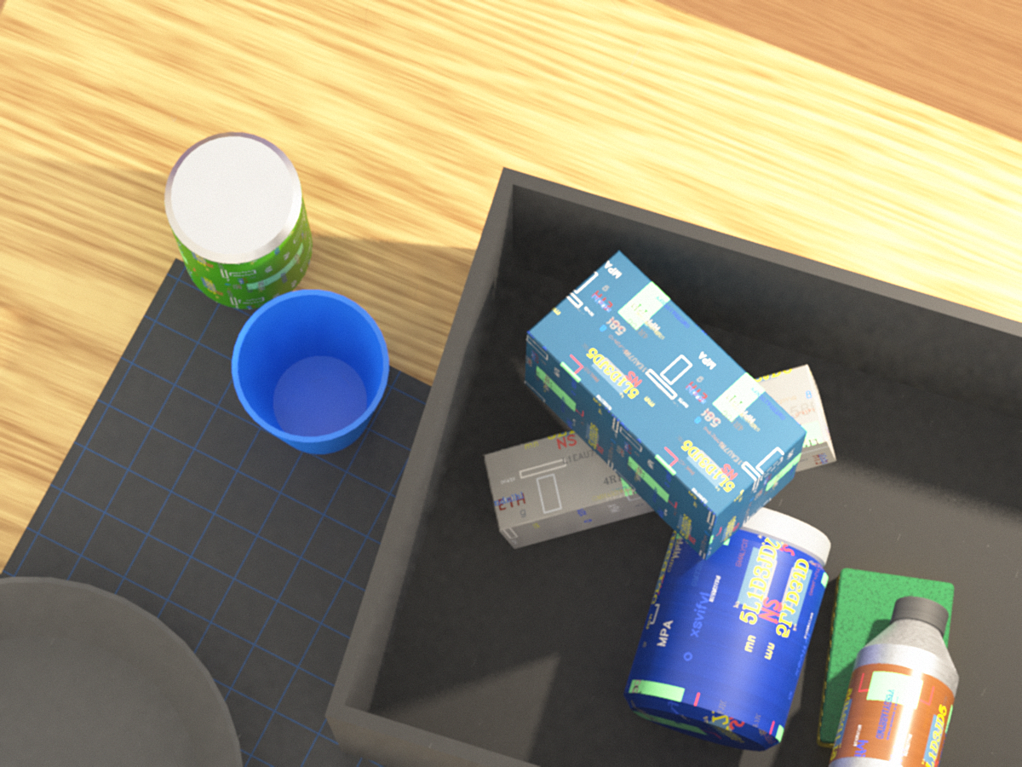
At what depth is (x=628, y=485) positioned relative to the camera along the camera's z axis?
1713 mm

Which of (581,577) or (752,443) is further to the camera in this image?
(581,577)

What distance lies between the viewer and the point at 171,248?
1832mm

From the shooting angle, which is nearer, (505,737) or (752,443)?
(752,443)

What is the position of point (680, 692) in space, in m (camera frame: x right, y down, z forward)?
(0.089, 0.163, 1.687)

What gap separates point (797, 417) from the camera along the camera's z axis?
5.604 ft

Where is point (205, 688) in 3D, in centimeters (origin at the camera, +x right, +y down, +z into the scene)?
(-16.6, 16.5, 173.5)

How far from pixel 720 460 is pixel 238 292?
0.312 meters

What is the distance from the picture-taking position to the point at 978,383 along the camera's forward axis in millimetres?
1760

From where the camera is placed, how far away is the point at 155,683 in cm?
177.1

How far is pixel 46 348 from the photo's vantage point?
5.968 feet

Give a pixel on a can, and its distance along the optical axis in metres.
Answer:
[239, 219], 1.721 metres

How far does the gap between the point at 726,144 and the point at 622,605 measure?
276mm

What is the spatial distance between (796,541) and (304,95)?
1.301 feet

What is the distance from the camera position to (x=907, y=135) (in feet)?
6.061

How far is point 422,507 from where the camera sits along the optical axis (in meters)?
1.716

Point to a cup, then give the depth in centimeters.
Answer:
(311, 369), 181.2 centimeters

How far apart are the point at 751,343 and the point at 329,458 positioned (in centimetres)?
24.8
